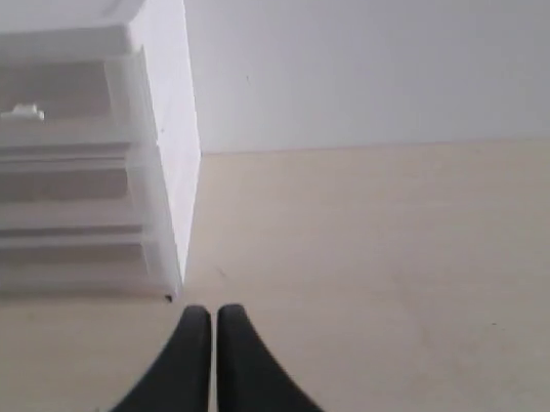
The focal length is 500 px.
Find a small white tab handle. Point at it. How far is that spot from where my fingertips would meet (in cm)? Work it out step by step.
Where the fingertips would meet: pixel (218, 339), depth ≈ 12.0 cm
Small white tab handle: pixel (23, 111), depth ≈ 36.2 cm
Forward = object depth - fingertip depth = 36.2 - 12.0 = 24.2 cm
Right of the fingertips ≈ -14.0 cm
Down from the fingertips ≈ -9.9 cm
Total distance = sqrt(forward^2 + right^2 + down^2) = sqrt(24.2^2 + (-14.0)^2 + (-9.9)^2) = 29.7 cm
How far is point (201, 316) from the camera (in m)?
0.108
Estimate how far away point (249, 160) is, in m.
0.647
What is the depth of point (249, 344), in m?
0.094
